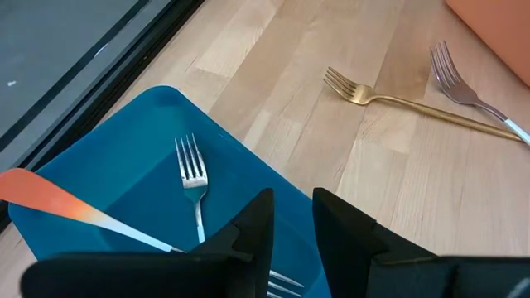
Turned upside down by a half turn, would the image show the orange-handled fork at pixel column 50, row 199 in its right half?
Answer: yes
If you stood in front of the camera, facing it, which way, left or right, would you turn your head to look straight at the orange-handled fork at pixel column 50, row 199?
Answer: right
